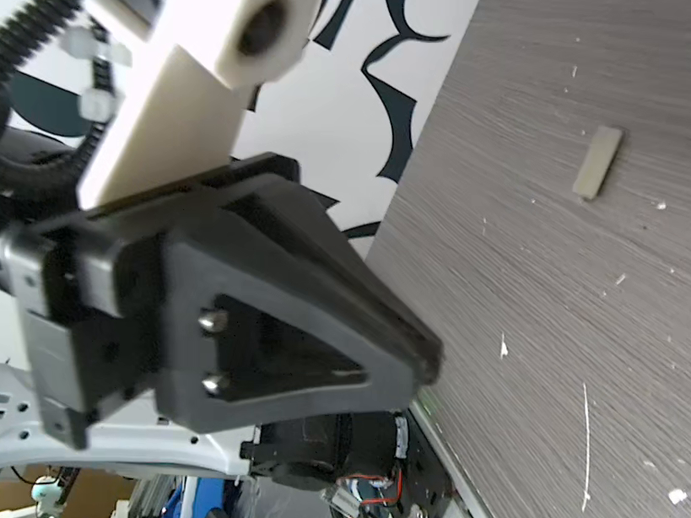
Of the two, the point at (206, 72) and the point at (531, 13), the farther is the point at (531, 13).
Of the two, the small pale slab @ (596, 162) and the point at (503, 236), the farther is the point at (503, 236).
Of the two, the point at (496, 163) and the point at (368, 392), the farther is the point at (496, 163).
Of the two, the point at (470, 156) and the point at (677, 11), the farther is the point at (470, 156).
